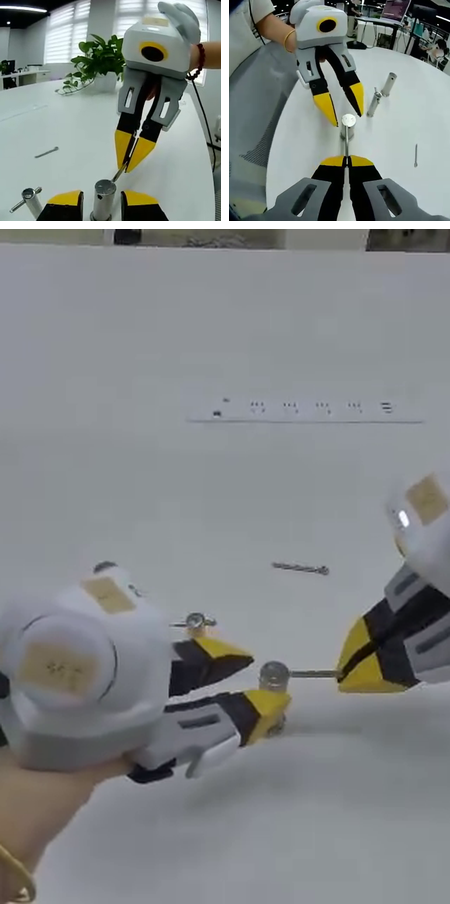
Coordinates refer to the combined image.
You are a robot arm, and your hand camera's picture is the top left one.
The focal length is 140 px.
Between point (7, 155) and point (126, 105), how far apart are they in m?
0.24

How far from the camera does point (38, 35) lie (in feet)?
12.23

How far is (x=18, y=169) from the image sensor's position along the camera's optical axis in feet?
0.59

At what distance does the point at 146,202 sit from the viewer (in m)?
0.08

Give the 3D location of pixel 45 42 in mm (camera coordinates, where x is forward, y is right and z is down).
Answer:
(3603, -1928, -2175)

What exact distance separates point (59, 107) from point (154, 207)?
474 millimetres

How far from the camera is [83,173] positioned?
20.0cm

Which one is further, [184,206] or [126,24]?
[126,24]

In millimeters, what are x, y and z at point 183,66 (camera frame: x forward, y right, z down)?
(122, 72, -46)

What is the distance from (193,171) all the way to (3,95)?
0.92 meters

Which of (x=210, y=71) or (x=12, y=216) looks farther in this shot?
(x=210, y=71)

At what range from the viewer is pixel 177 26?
0.340 feet

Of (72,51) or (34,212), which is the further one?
(72,51)

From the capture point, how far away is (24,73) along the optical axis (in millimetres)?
2666

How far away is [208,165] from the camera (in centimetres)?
24.4

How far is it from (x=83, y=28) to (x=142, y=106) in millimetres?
3369

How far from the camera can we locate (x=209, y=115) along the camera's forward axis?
179.8 cm
